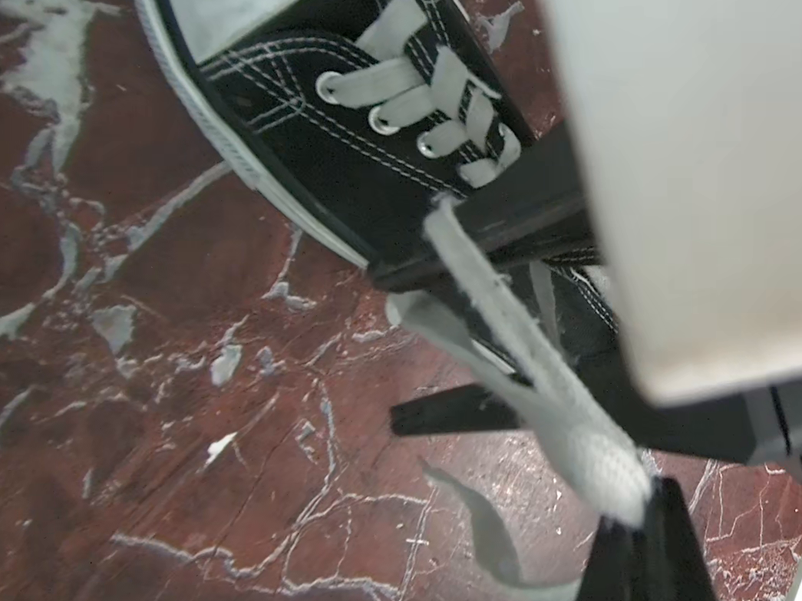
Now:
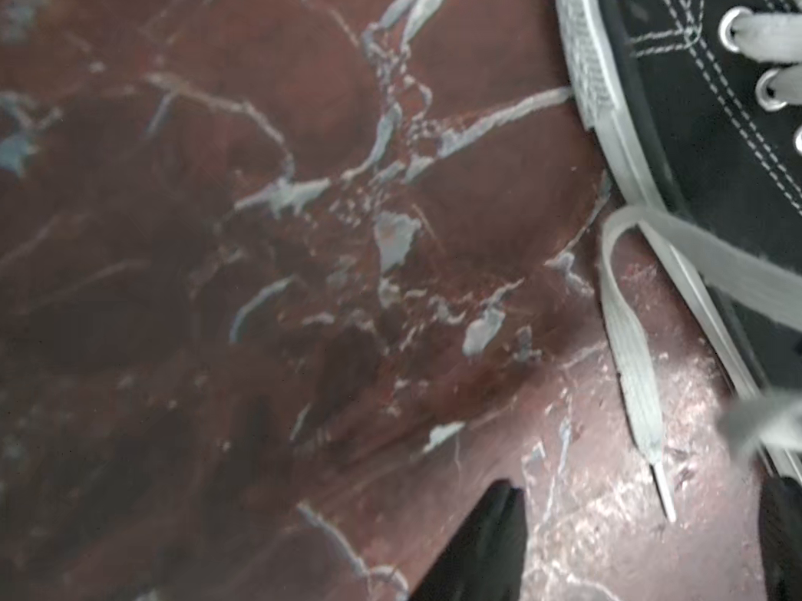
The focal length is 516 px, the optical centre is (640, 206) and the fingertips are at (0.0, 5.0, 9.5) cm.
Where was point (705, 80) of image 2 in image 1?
[325, 131]
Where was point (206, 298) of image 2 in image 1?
out of view
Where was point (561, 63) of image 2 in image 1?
[210, 146]
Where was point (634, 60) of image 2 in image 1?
[257, 136]
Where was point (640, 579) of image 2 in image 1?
[423, 479]
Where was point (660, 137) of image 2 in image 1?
[304, 184]
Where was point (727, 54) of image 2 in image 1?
[333, 107]
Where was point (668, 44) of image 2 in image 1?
[280, 116]
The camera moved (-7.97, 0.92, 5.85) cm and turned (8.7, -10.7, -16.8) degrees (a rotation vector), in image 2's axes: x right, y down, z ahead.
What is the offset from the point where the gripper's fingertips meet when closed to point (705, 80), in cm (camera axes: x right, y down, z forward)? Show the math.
In image 1: (325, 131)
Lens distortion: small
Corrected for the turn = (325, 131) rotated by (-8.7, 10.7, 16.8) degrees = (469, 146)
Parallax in x = 469 − 705 = -236 px
Pixels from centre = 469 − 640 = -171 px
Depth = (focal length × move right − pixels from centre × move ahead) / parallax = (516 × (-7.97) − (-171) × 5.85) / (-236) = (-4112.52 − (-1000.35)) / (-236) = -3112.17 / (-236) = 13.2 cm
Right of the camera ≈ 1.7 cm
Down from the camera ≈ -3.0 cm
From the fingertips = (right, down, depth) − fingertips = (1.7, -3.0, 13.2) − (0.0, 5.0, 9.5) = (1.7, -8.0, 3.7) cm
Between the fingers? no
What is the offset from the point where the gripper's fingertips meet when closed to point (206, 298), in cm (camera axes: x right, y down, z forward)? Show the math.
In image 1: out of view, so can't triangulate
Estimated depth ≈ 11.8 cm
Right of the camera = (x − centre x) × depth / focal length = (206 − 640) × 11.8 / 516 = -9.9 cm
Down from the camera = (y − centre y) × depth / focal length = (298 − 206) × 11.8 / 516 = 2.1 cm
From the fingertips = (right, down, depth) − fingertips = (-9.9, 2.1, 11.8) − (0.0, 5.0, 9.5) = (-9.9, -2.9, 2.3) cm
Between the fingers? no
